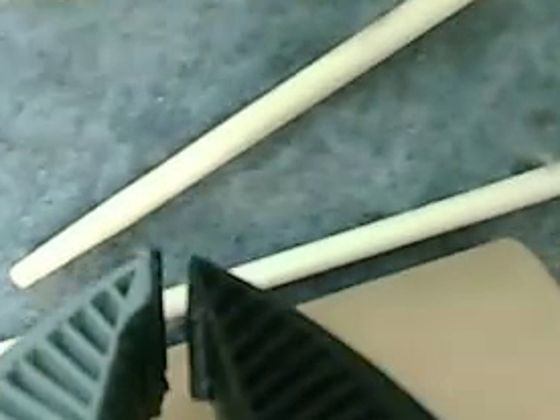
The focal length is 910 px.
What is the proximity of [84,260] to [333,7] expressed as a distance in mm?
64

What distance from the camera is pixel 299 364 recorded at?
0.358 ft

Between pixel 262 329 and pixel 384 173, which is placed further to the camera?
pixel 384 173

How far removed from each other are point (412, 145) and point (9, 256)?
2.94 inches

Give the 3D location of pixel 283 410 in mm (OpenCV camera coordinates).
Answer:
(0, 22, 101)

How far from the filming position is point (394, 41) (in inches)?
5.78

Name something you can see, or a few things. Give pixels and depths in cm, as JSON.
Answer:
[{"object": "lone chopstick", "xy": [528, 183], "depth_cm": 16.1}]

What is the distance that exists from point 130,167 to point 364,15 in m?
0.047

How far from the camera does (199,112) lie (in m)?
0.153

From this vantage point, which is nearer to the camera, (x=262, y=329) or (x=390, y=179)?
(x=262, y=329)

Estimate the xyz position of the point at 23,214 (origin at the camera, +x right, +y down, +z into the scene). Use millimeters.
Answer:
(-45, 1, 161)

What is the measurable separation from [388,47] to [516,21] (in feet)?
0.070

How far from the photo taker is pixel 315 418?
100mm

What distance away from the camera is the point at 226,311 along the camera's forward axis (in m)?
0.121

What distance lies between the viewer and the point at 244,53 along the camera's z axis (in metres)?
0.148

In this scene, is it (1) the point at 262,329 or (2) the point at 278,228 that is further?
(2) the point at 278,228

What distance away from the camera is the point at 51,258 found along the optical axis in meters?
0.163

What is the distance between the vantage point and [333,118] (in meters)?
0.155
